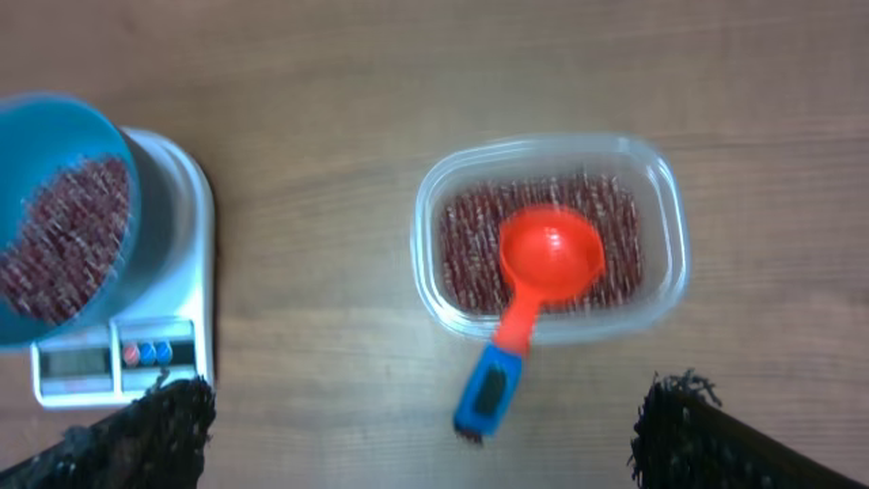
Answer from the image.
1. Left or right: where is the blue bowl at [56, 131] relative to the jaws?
Left.
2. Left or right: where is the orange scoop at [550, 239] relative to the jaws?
Right.
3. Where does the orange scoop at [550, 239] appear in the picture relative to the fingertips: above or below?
Above.
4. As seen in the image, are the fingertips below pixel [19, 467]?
No.
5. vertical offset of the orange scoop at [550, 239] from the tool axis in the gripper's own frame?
5.2 centimeters down.
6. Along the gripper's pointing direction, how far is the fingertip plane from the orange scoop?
20.3 centimeters.
